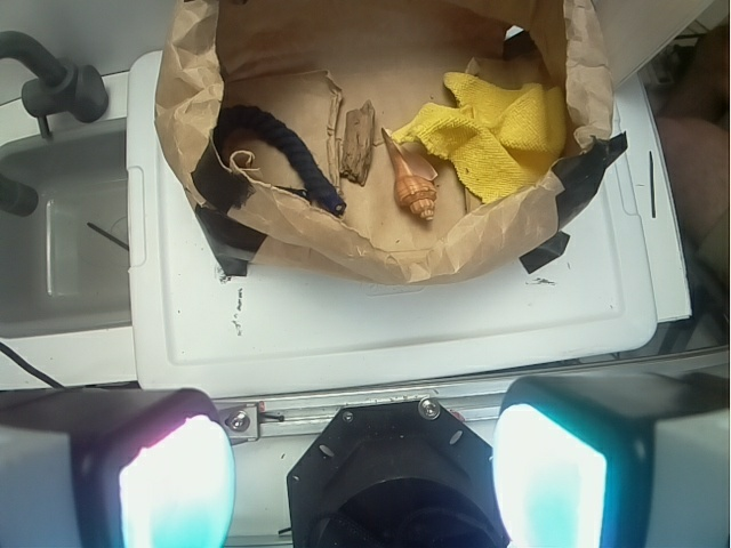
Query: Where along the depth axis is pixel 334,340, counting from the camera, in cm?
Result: Approximately 29.6 cm.
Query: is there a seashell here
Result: Yes.
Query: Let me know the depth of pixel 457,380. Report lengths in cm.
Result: Approximately 29.2 cm.
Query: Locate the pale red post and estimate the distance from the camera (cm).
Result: Pale red post not visible.
